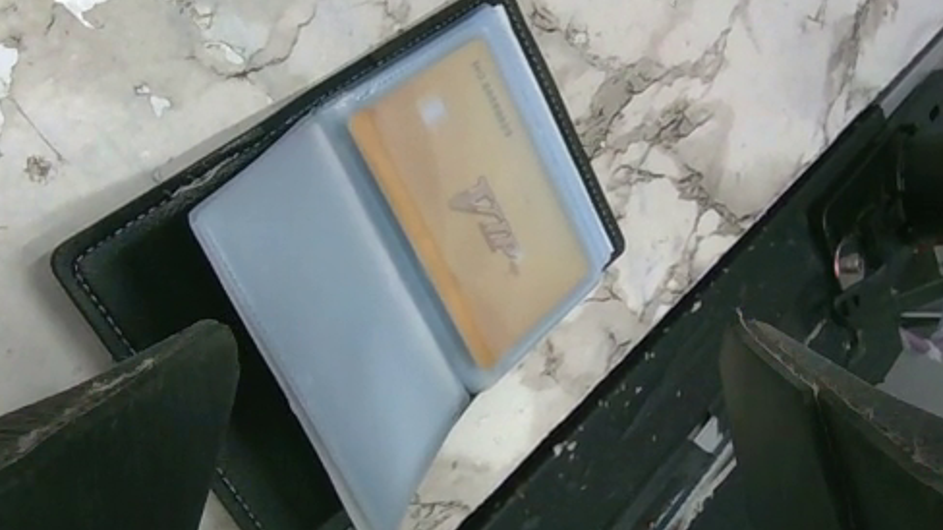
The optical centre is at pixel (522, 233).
[request] Using the camera axes x right, y down, z forward, what are the x, y, z coordinates of the gold credit card in centimeters?
[reply] (-2.3, -2.7, 24.1)
